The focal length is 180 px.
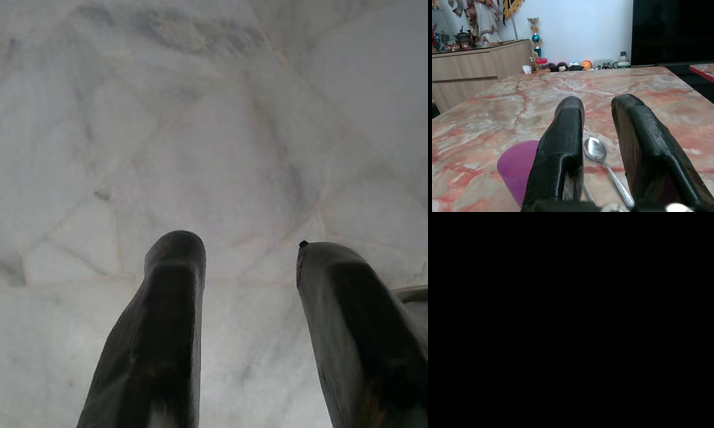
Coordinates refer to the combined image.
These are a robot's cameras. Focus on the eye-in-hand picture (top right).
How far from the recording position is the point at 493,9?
135.6 cm

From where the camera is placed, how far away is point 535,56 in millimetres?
1519

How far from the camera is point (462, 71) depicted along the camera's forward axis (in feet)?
3.755

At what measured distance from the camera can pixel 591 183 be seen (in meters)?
0.293

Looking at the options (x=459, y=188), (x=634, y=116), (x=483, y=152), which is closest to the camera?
(x=634, y=116)

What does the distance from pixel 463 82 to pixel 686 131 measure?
50.58 inches

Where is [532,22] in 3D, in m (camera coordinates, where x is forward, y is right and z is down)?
(1.503, -0.350, -0.685)

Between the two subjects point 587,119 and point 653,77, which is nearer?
point 587,119

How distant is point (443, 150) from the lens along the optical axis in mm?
420

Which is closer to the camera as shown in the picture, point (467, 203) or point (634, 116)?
point (634, 116)

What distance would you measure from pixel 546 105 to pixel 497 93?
31.0 centimetres

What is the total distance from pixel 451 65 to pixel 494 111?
2.590 feet

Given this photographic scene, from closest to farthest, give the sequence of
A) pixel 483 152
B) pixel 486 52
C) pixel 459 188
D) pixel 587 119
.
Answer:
pixel 459 188 < pixel 483 152 < pixel 587 119 < pixel 486 52

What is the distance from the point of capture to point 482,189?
303 millimetres

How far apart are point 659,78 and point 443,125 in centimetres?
82.1

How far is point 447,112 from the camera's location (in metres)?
0.635

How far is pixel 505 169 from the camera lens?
9.80 inches

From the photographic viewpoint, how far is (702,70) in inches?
31.01

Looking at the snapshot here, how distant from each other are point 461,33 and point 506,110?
931 mm

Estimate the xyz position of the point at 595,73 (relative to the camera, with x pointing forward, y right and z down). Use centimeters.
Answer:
(94.2, 11.4, -15.8)

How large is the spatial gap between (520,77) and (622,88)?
0.589 meters

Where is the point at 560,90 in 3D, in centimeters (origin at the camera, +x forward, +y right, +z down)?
(73.6, -5.3, -5.0)

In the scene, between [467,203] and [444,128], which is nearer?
[467,203]
